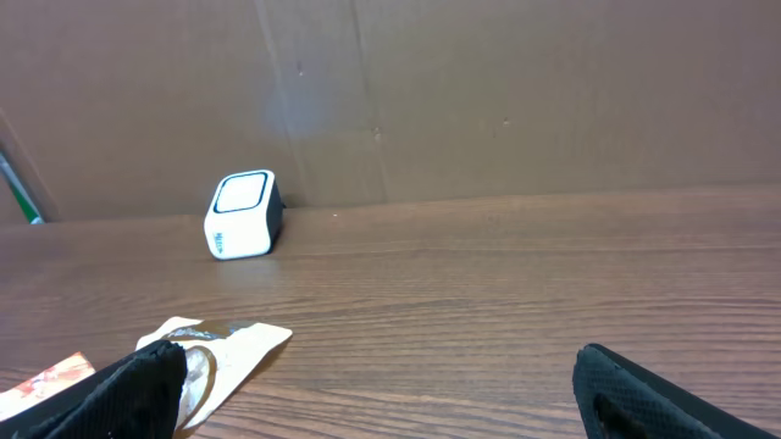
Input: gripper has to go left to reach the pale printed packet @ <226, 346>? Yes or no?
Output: yes
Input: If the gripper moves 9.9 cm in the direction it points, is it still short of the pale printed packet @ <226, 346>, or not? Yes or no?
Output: yes
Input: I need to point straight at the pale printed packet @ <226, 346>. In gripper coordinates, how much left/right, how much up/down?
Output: left by 16.1 cm, down by 20.8 cm
